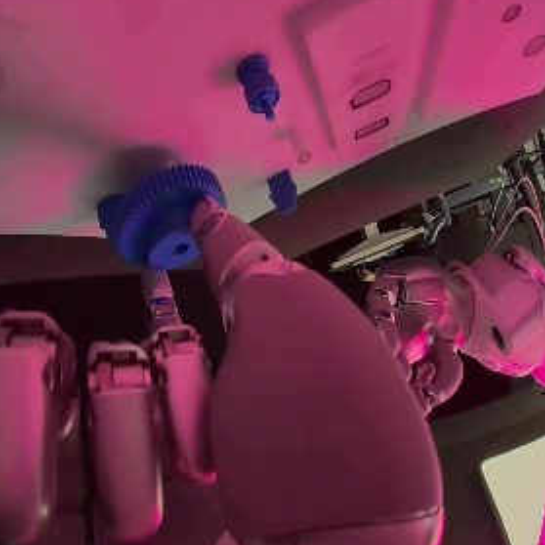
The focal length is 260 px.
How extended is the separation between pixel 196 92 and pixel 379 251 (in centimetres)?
169.0

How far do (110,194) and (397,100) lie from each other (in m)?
0.176

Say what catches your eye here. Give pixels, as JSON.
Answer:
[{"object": "gear", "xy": [165, 211]}]

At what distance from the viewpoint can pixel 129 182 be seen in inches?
5.11

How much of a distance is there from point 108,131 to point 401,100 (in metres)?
0.163

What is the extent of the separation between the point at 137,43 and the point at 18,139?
54 mm

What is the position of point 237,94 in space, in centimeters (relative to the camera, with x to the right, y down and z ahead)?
(-1.4, -6.6, 11.2)

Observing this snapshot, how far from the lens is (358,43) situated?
96mm

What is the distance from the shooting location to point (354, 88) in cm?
12.5

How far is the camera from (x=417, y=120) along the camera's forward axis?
18.1 centimetres

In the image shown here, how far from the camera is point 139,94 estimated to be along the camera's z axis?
8.6 centimetres

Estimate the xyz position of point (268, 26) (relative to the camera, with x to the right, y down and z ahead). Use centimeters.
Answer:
(0.1, -7.4, 8.5)

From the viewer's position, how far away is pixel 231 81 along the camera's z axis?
4.06 inches

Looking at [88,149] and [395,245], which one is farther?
[395,245]

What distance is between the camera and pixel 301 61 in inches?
4.20

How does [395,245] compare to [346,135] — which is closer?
[346,135]

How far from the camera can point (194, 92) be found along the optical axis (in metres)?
0.100

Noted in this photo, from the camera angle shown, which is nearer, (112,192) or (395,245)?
(112,192)
